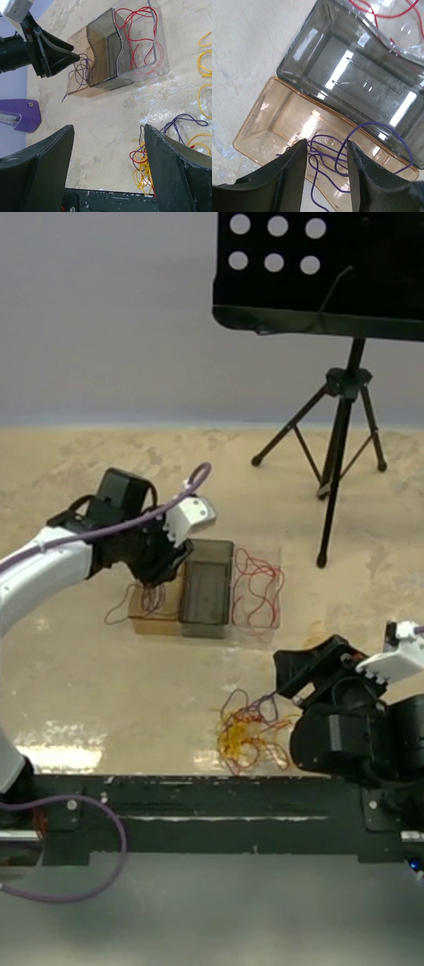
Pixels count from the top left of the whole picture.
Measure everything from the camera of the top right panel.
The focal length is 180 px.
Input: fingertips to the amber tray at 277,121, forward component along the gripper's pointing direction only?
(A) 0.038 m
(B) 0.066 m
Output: B
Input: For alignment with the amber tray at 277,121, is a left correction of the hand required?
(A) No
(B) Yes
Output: B
